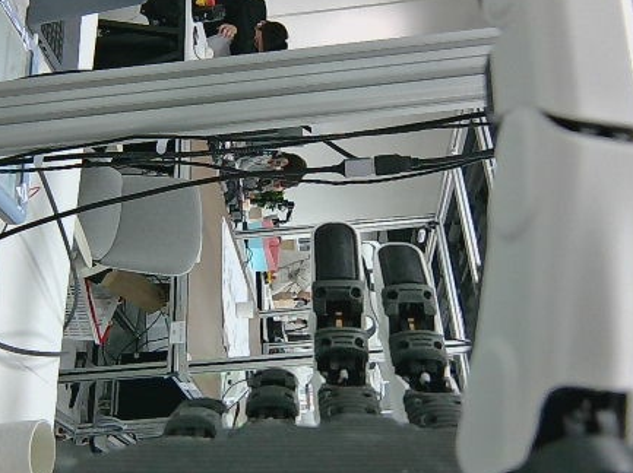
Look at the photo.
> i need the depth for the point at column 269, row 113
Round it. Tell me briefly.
About 0.55 meters from the camera.
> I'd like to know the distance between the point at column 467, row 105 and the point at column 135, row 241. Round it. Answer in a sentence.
That's roughly 1.45 meters.
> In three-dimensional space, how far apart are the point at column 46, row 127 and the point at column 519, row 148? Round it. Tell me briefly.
Somewhere around 0.51 meters.
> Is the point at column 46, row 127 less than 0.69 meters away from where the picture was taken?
yes
